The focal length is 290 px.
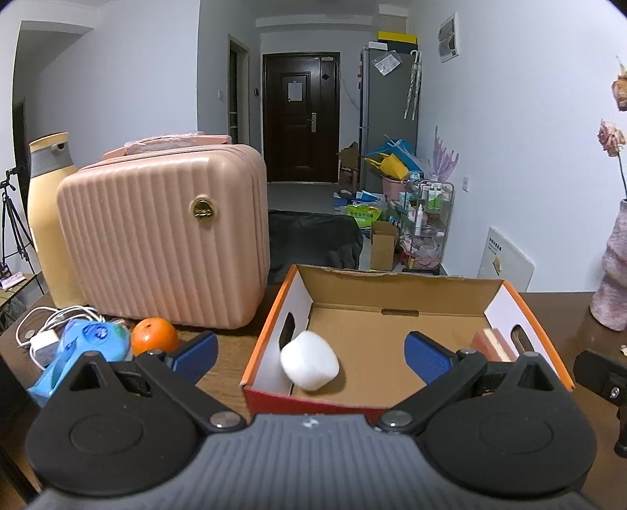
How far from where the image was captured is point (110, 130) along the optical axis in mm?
2188

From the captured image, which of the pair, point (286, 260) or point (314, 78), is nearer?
point (286, 260)

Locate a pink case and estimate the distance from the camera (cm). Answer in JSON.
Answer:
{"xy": [165, 243], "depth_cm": 31.8}

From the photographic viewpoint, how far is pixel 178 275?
1.108ft

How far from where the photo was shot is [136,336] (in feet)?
1.00

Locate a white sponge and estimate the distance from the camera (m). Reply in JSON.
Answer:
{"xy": [310, 360], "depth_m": 0.287}

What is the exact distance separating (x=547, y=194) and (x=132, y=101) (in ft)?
10.27

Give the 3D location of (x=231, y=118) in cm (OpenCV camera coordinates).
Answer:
(-100.4, -177.8, 323.6)

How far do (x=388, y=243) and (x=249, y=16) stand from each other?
366.0cm

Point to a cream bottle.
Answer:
(49, 220)

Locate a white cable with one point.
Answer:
(47,326)

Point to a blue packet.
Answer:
(78, 349)

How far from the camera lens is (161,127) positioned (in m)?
2.21

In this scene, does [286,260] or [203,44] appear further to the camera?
[203,44]

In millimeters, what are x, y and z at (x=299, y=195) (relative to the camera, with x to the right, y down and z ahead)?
(-177, -931, 4010)

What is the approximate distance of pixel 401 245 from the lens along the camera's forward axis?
2.14m

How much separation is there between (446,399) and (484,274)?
4.942 feet

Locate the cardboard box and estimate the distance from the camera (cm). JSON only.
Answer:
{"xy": [392, 292], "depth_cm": 42.1}

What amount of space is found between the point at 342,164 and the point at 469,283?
4098 millimetres

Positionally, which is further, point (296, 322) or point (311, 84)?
point (311, 84)

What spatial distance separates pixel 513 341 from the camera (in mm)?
322

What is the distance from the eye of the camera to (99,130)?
85.78 inches

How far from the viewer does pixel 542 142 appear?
80.4 cm
